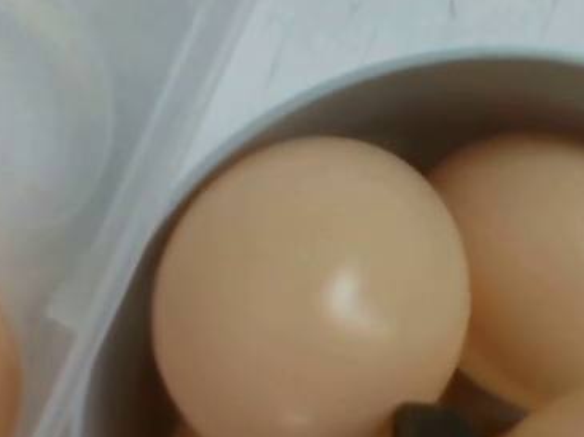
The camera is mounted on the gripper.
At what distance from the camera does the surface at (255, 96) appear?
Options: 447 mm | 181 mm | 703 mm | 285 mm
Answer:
181 mm
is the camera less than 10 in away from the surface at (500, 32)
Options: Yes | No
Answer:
Yes
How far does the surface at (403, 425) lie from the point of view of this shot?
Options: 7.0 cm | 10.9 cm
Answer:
10.9 cm
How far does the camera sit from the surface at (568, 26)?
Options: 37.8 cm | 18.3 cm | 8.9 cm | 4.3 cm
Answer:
18.3 cm
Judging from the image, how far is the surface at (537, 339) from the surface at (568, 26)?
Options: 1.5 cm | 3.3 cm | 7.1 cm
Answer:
7.1 cm
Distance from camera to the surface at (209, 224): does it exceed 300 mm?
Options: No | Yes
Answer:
No
